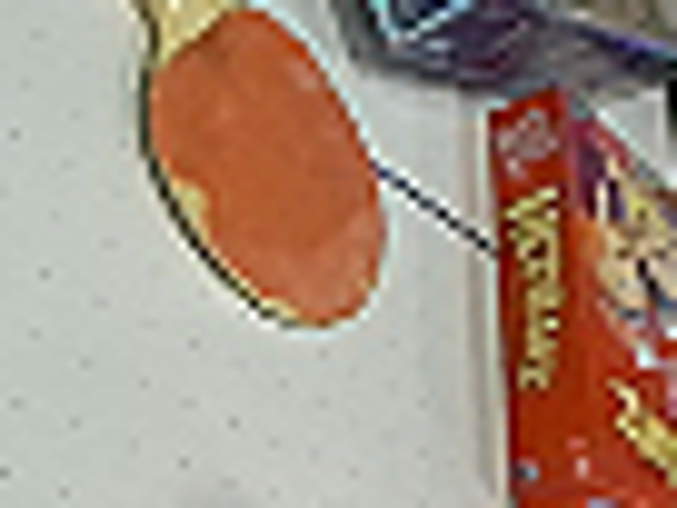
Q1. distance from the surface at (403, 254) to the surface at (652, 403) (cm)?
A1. 17.5 centimetres

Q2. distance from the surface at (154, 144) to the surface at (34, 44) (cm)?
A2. 6.5 centimetres

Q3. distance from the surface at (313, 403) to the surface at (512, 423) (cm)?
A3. 16.1 centimetres

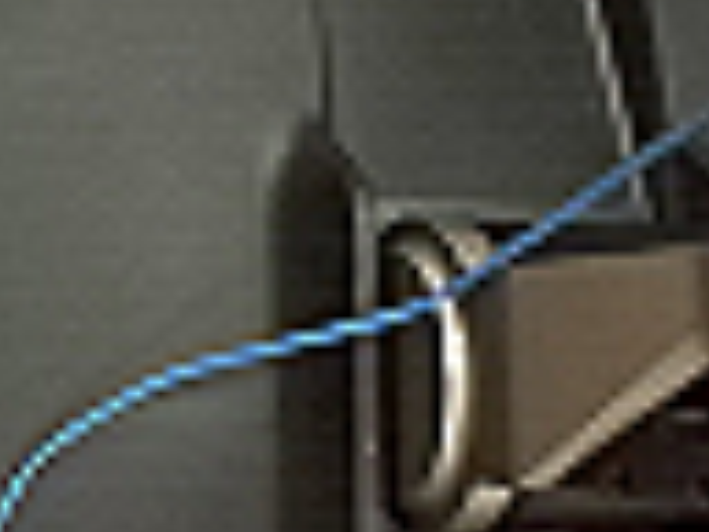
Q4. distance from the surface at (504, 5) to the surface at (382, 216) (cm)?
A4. 19.5 centimetres

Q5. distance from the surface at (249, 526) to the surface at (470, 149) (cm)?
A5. 22.0 centimetres

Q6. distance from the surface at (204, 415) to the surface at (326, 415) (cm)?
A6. 5.0 centimetres

